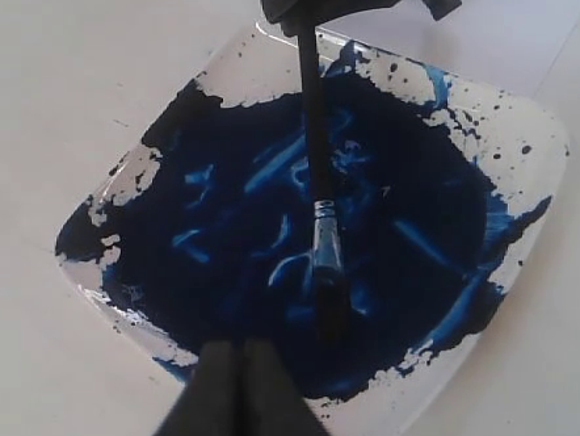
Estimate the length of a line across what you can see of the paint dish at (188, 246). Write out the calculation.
Physical span ≈ 23.6 cm
Edge pixels: (136, 145), (500, 302)
Span in pixels = √((500 - 136)² + (302 - 145)²) = 396 px
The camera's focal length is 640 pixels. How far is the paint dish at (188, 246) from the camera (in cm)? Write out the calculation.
Distance = focal length × physical span / span in pixels = 640 × 23.6 / 396 = 38.1 cm
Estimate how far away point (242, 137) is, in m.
0.42
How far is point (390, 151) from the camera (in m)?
0.39
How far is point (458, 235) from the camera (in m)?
0.35
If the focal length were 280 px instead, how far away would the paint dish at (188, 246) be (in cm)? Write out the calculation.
Distance = focal length × physical span / span in pixels = 280 × 23.6 / 396 = 16.7 cm
